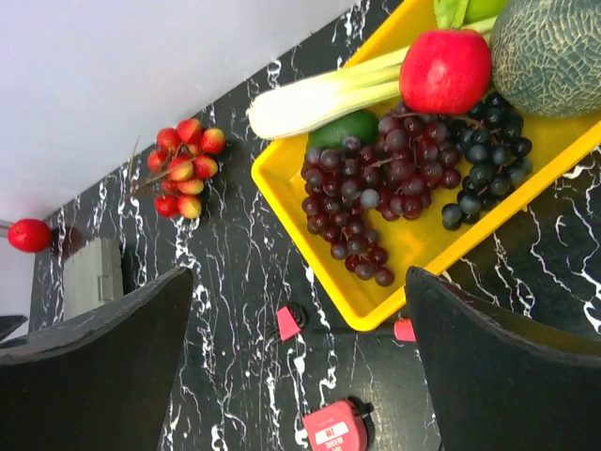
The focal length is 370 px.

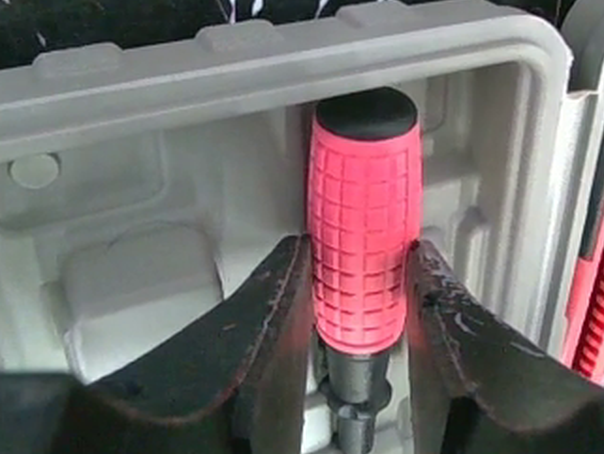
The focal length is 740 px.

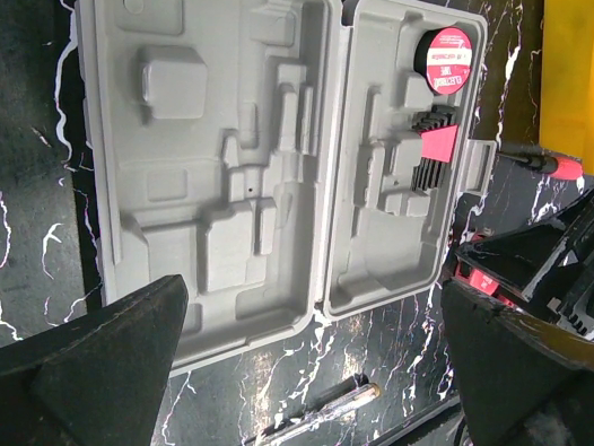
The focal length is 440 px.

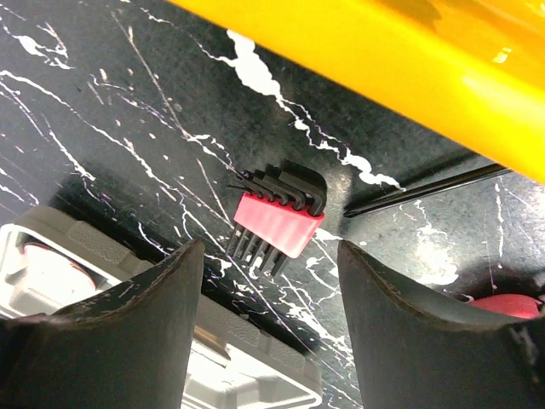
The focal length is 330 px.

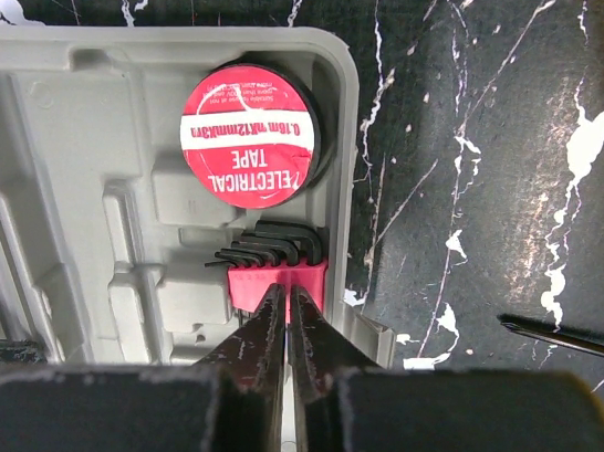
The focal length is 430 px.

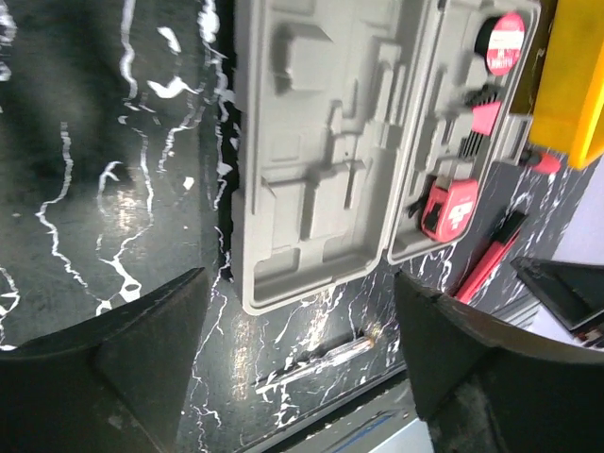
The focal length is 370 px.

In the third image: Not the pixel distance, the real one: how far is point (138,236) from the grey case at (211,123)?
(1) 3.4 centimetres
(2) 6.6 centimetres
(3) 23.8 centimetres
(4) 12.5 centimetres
2

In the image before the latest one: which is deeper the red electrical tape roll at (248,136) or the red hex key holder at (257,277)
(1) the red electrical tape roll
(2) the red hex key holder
2

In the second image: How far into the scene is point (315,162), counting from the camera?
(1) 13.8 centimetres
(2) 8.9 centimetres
1

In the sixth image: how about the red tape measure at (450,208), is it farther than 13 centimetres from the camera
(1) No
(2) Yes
2

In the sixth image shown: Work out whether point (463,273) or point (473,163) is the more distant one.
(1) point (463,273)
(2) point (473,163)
1

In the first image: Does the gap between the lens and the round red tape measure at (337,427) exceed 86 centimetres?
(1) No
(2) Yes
1

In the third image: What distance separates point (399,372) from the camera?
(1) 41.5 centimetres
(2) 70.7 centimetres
1

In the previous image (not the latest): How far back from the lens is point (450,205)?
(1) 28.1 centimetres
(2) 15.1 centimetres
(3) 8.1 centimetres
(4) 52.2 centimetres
2

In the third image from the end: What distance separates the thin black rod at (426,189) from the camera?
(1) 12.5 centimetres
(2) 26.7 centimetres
1

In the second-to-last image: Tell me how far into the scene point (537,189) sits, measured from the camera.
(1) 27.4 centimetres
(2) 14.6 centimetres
2

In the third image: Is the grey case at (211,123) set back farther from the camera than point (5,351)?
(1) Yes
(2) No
1

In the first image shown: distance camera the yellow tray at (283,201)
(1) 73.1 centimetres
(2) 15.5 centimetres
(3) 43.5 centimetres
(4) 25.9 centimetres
3

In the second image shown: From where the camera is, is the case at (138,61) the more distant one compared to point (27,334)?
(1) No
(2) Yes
1

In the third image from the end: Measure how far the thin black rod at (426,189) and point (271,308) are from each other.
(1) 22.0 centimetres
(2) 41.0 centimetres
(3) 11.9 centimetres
3

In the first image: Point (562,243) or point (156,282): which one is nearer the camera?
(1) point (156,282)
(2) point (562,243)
1

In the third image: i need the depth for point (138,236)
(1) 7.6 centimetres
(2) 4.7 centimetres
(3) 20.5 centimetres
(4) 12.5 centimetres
3

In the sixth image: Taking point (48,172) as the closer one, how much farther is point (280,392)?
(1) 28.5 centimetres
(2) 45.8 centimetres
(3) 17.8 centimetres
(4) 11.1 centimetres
3

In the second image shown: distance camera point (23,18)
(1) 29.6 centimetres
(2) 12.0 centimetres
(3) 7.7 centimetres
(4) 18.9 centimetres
2

